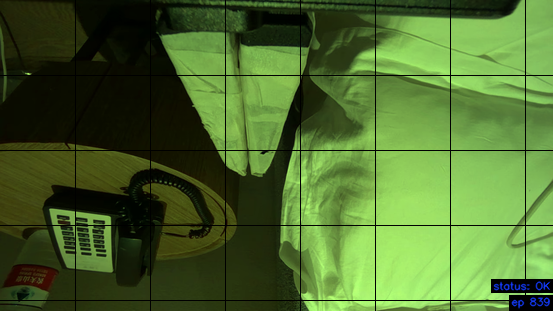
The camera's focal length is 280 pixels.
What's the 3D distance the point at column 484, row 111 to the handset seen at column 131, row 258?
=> Around 503mm.
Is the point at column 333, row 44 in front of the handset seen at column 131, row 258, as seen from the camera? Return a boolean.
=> True
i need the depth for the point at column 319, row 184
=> Around 398mm.
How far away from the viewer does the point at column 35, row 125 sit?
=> Around 326mm.
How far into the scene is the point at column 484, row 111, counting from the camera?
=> Around 273mm.
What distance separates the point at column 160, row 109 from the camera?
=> Around 400mm.
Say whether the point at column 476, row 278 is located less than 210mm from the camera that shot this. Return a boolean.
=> False
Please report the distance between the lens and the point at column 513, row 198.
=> Around 301mm.
